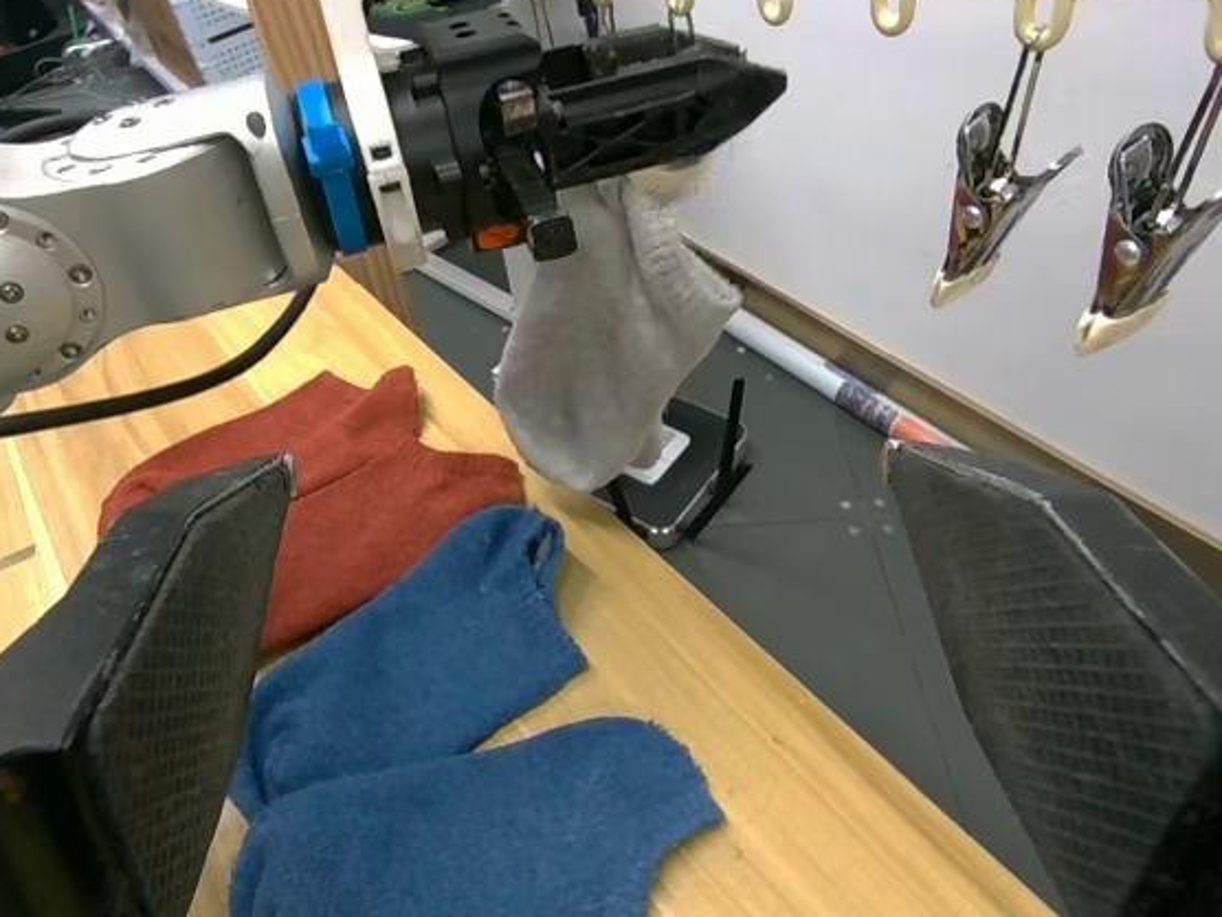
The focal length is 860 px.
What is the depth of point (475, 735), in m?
0.346
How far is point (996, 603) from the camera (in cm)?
8.1
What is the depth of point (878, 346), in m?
1.220
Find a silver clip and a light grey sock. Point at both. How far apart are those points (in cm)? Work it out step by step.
Silver clip: pixel (994, 196), depth ≈ 20.9 cm
Light grey sock: pixel (618, 317), depth ≈ 34.1 cm
Offset across the image ≈ 8.0 cm
Depth offset = 34.1 − 20.9 = 13.2 cm
Total distance = √(offset across the image² + depth offset²) = √(8.0² + 13.2²) = 15.4 cm
